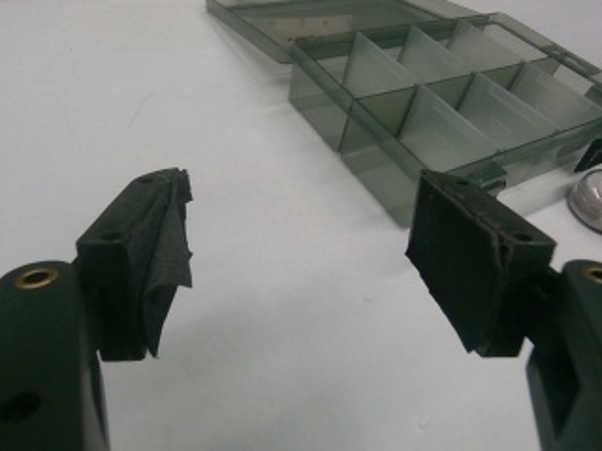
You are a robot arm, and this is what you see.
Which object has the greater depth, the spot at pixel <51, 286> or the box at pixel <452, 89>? Given the spot at pixel <51, 286> and the box at pixel <452, 89>, the farther one from the lens is the box at pixel <452, 89>.
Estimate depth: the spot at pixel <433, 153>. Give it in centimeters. The image puts the spot at pixel <433, 153> at a depth of 24.4 cm.
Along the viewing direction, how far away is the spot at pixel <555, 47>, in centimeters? The camera's distance to the spot at pixel <555, 47> comes out to 30.4 cm.
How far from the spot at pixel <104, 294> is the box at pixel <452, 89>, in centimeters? distance from the box at pixel <452, 89> to the spot at pixel <104, 294> is roughly 24.4 cm
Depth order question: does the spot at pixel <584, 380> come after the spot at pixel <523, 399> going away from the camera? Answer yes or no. No
